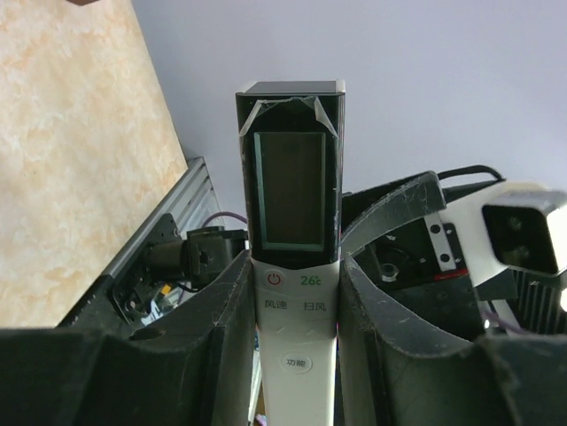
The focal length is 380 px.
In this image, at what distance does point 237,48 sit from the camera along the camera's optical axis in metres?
0.699

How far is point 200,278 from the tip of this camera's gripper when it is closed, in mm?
382

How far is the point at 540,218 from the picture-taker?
0.197 m

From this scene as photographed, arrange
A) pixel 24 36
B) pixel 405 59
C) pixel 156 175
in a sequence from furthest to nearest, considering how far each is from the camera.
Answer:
pixel 405 59
pixel 156 175
pixel 24 36

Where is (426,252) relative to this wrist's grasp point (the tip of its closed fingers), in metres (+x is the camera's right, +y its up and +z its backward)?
(0.087, -0.006, -0.092)

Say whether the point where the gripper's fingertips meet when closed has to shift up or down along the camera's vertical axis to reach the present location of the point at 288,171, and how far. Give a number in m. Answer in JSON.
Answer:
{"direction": "up", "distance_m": 0.031}

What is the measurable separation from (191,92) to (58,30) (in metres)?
0.312

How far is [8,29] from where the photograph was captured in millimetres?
384

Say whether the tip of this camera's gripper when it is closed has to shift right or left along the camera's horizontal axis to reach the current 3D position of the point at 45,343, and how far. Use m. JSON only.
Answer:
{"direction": "left", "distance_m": 0.025}

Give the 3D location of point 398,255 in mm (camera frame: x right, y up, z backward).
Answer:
(76, -28, -250)

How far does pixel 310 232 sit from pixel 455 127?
0.715m

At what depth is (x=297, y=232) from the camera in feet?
0.378

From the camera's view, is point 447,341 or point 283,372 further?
point 283,372

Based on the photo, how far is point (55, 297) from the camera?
40.2 cm

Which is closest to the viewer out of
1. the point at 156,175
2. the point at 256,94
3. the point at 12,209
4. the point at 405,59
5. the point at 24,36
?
the point at 256,94

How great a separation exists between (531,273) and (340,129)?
0.183 m

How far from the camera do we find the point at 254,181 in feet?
0.360

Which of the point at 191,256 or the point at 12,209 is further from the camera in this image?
the point at 191,256

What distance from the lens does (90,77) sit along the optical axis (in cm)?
49.8

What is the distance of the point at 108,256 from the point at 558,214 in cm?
47.4

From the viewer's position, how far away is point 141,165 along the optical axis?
593mm

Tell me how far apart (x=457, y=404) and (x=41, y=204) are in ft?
1.459

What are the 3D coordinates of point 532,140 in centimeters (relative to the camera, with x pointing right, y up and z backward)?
(48.4, 14.1, -72.5)

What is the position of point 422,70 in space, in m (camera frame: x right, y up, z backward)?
(0.252, 0.258, -0.684)

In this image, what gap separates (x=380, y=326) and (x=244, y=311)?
0.042m

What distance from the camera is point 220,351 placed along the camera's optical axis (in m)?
0.076

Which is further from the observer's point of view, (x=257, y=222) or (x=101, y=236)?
(x=101, y=236)
